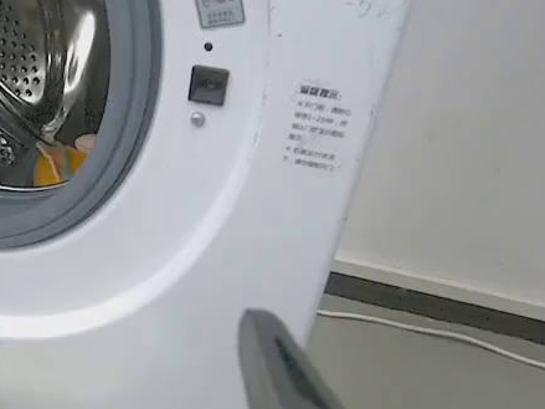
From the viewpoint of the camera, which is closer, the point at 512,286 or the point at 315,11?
the point at 315,11

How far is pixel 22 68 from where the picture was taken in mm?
794

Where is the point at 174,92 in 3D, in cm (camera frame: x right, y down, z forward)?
(-6.1, -6.9, 38.9)

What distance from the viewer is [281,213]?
1.287 feet

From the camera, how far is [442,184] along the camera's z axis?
3.059ft

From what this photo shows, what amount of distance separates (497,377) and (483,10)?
489 millimetres

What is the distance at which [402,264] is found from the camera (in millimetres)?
993

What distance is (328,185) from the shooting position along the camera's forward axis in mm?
380

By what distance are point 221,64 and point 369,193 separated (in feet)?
1.969

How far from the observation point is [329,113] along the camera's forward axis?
363 millimetres

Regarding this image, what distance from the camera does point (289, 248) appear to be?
0.401m

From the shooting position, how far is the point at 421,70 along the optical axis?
2.865 ft

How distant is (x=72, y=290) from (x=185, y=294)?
0.101 meters

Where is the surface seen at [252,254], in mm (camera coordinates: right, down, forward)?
(-13, 32, 408)

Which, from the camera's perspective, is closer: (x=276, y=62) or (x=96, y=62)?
(x=276, y=62)

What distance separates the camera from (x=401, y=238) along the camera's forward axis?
0.976 m

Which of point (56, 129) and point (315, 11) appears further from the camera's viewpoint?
point (56, 129)

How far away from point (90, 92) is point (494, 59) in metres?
0.498

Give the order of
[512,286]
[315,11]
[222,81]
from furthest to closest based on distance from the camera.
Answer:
[512,286] → [222,81] → [315,11]

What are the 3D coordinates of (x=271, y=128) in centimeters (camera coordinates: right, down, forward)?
(-0.2, -4.3, 36.9)

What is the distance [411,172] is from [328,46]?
607 millimetres

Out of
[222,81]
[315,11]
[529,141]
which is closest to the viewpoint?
[315,11]

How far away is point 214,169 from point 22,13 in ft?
1.649
